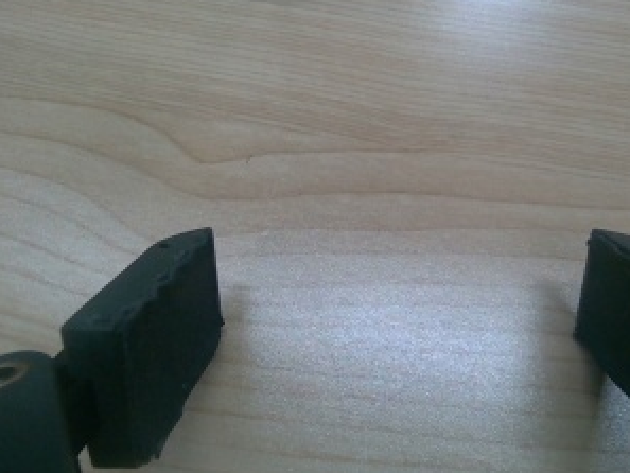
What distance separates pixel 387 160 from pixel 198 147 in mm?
52

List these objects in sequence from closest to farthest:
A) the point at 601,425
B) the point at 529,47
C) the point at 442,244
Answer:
1. the point at 601,425
2. the point at 442,244
3. the point at 529,47

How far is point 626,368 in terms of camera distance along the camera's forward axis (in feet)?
0.238

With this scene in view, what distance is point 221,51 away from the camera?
0.482 feet

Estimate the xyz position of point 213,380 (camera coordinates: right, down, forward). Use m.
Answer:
(-0.021, 0.031, 0.101)

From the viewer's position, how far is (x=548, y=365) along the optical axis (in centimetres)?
9.6

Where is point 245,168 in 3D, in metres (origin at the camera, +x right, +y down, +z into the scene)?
(-0.018, -0.018, 0.126)

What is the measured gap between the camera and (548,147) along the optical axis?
0.121 metres

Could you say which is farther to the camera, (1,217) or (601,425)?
(1,217)

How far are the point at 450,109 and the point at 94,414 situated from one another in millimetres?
112

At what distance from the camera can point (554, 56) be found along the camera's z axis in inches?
5.35

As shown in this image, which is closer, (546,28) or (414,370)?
(414,370)

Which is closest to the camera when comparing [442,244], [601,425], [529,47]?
[601,425]

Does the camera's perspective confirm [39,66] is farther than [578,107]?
Yes

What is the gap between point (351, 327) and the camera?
0.340ft

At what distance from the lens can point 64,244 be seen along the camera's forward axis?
119mm

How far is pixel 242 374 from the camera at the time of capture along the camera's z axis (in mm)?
101

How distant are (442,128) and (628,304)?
0.071 metres

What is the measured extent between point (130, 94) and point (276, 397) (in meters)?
0.099

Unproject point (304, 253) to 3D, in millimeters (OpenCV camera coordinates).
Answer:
(-2, 4, 113)

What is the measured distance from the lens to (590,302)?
0.081 metres

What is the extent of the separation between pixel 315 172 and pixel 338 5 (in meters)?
0.068
